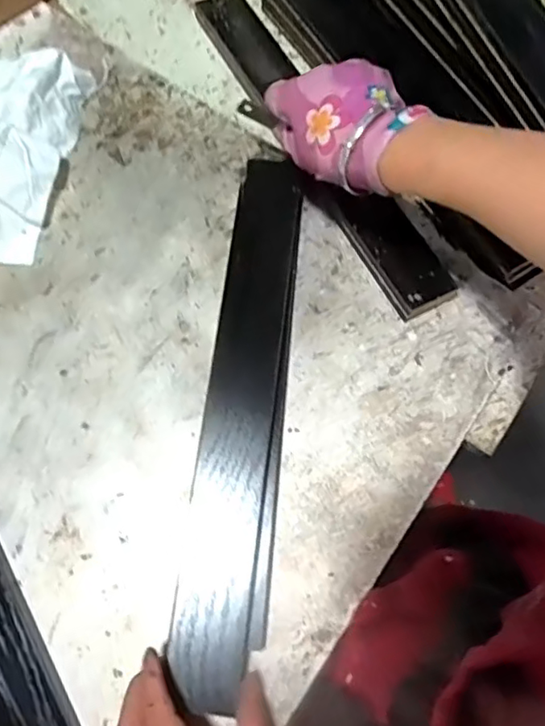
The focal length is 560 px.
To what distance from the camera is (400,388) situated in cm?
45.4

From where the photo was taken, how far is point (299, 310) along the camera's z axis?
0.473 meters

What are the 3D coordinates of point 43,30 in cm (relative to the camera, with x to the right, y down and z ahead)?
(-23.0, -33.3, 56.8)

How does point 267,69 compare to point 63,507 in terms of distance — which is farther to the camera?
point 267,69

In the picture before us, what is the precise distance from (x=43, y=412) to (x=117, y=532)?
11.2cm

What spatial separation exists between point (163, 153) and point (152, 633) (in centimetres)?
40.8

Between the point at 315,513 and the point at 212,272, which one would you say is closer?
the point at 315,513

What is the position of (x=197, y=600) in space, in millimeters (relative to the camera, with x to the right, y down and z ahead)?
(-50, 159, 374)

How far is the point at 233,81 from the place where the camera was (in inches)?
22.46

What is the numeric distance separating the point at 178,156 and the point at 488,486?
3.744ft

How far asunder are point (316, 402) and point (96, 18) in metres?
0.474

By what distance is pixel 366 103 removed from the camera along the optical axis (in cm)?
38.0

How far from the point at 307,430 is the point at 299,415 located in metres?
0.013

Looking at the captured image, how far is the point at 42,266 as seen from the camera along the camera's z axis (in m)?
0.482

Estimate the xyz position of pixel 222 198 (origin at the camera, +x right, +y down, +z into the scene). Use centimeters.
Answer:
(-4.5, -14.8, 50.7)

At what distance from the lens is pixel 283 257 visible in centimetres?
45.8

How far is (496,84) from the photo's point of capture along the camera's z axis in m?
0.426

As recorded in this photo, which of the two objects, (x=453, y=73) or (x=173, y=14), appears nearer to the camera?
(x=453, y=73)

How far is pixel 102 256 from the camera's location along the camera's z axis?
48.7 cm

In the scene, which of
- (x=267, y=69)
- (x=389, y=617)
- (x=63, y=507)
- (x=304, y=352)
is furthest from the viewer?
(x=267, y=69)

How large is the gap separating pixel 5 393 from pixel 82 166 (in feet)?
0.723

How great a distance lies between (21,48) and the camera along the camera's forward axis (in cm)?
56.6

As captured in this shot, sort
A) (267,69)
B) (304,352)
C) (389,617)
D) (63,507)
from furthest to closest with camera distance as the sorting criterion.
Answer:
(267,69) → (304,352) → (63,507) → (389,617)
